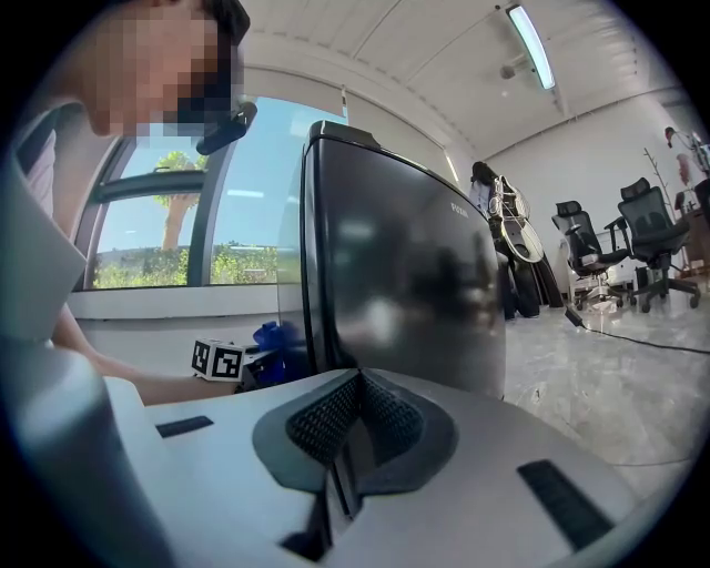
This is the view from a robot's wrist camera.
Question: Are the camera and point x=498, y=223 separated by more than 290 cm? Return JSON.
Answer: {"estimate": false}

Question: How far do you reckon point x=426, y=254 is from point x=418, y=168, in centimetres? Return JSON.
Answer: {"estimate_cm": 12.2}

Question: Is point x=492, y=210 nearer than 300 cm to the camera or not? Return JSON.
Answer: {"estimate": true}

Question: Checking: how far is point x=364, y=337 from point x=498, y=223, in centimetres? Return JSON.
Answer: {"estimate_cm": 171.8}

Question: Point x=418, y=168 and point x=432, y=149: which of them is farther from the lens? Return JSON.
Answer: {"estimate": "point x=432, y=149"}

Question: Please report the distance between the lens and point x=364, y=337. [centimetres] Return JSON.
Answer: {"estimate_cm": 12.2}

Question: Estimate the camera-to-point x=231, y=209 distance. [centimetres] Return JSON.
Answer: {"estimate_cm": 77.2}

